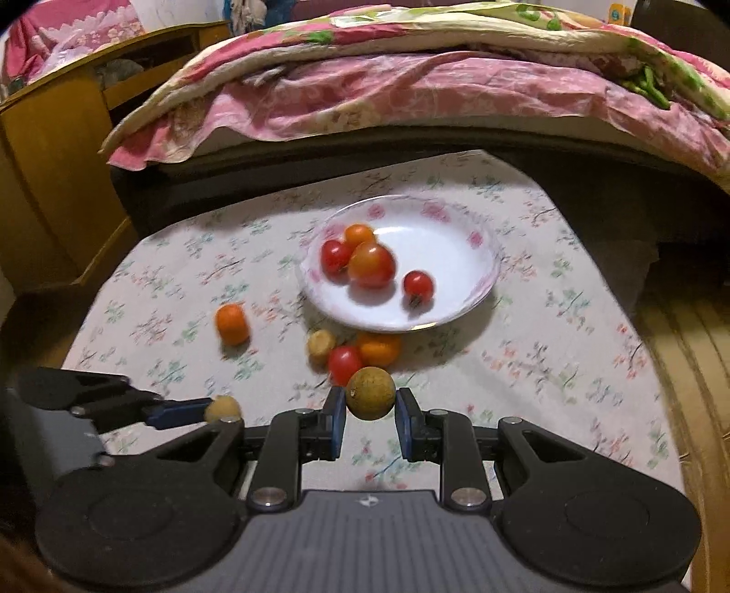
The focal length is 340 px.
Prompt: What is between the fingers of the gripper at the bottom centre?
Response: A small round yellowish-brown object

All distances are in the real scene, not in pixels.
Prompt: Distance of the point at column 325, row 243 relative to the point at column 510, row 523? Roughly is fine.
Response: 30cm

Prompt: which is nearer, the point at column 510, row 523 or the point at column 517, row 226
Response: The point at column 510, row 523

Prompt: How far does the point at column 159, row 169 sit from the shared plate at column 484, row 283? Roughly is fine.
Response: 51cm

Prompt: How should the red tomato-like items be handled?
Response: Grip them gently so they don't get squashed or roll away.

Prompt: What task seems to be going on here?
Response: Small round items seem to be getting sorted or gathered between the table and the plate.

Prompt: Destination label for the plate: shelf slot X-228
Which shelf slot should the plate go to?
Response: The plate should go to shelf slot X-228.

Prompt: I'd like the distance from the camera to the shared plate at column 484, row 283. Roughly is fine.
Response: 28cm

